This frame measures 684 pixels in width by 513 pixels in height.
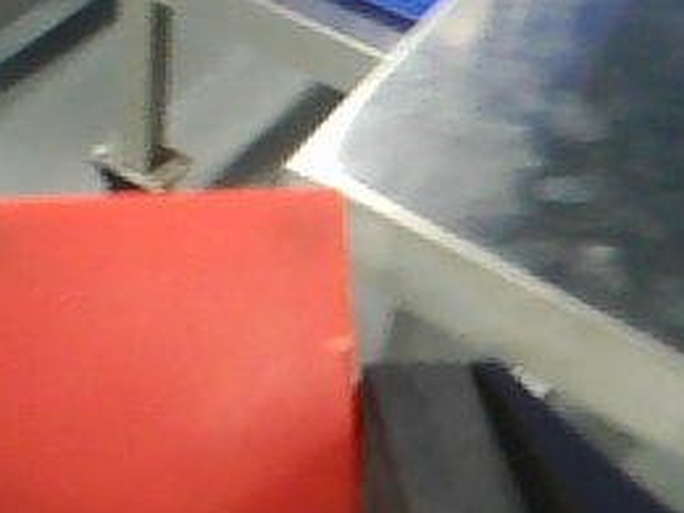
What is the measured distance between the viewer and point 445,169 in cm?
44.2

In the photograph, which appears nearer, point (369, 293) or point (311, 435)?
point (311, 435)

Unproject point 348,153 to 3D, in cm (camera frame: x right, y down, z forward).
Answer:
(0.2, -3.4, 44.0)

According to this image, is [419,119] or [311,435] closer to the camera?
[311,435]

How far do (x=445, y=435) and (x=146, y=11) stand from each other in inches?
44.04

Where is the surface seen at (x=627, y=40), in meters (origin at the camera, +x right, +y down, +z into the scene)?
(0.105, -0.081, 0.501)

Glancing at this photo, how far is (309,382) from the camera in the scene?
116 millimetres

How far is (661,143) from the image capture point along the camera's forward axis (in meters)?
0.47

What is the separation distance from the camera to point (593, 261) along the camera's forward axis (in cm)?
42.3

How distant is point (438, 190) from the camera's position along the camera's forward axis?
435 millimetres

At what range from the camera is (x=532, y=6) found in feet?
1.67

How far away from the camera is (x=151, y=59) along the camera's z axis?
122.9 cm

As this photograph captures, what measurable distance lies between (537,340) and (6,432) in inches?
12.88

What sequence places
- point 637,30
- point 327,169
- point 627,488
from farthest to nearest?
point 637,30 > point 327,169 > point 627,488

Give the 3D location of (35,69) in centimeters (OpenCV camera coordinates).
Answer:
(-37.5, -22.8, 156.1)

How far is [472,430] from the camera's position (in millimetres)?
109

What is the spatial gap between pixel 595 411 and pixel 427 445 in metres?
0.33

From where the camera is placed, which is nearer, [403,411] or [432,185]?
[403,411]

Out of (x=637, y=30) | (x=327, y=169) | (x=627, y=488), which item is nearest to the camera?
(x=627, y=488)

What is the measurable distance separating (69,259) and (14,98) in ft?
4.82

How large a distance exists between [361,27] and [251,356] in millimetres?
1005

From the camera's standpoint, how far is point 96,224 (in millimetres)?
114
